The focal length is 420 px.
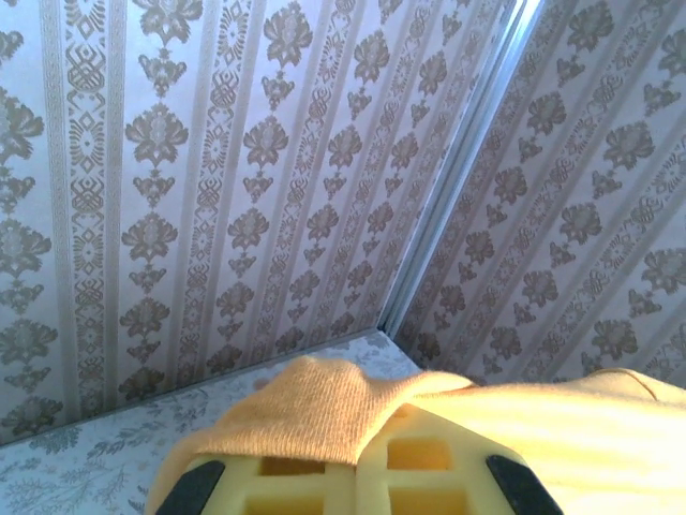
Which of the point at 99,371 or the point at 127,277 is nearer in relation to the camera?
the point at 127,277

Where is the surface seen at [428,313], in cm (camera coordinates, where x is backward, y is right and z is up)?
(-95.5, 18.6, -12.7)

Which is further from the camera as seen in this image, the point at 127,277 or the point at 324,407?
the point at 127,277

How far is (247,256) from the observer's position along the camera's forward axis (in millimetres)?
654

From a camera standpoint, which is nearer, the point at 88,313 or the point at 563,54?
the point at 88,313

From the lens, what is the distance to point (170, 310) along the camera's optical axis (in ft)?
2.034

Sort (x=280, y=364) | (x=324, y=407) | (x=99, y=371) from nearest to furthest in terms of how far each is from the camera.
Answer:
1. (x=324, y=407)
2. (x=99, y=371)
3. (x=280, y=364)

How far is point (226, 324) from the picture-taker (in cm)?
70.9

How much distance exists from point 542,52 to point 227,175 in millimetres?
565

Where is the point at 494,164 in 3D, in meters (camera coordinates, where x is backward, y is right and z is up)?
(-0.792, 0.282, 0.178)

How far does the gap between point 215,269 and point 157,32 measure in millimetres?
326

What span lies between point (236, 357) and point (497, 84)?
0.692m

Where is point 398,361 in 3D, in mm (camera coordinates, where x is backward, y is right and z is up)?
(-921, 113, -226)

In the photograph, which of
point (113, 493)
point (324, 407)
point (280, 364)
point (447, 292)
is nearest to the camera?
point (324, 407)

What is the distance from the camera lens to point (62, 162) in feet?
1.401

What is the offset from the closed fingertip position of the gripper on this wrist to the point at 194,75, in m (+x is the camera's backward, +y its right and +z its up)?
(-0.365, -0.170, 0.236)

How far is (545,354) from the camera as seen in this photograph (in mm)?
758

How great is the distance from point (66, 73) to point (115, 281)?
10.06 inches

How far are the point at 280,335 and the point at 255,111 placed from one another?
0.445 metres

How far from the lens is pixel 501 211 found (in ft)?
2.604

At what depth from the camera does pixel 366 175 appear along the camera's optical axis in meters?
0.717

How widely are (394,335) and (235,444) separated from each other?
98.3 cm

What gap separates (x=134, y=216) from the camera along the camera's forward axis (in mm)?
506

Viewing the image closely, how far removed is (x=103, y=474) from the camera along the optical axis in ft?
1.818

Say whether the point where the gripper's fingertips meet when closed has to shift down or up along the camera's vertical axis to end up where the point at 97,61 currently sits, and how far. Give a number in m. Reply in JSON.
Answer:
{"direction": "up", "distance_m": 0.223}

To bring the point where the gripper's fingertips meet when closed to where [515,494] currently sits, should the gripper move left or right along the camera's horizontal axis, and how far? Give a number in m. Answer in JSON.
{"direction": "right", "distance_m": 0.020}

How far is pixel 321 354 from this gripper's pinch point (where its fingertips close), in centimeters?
79.9
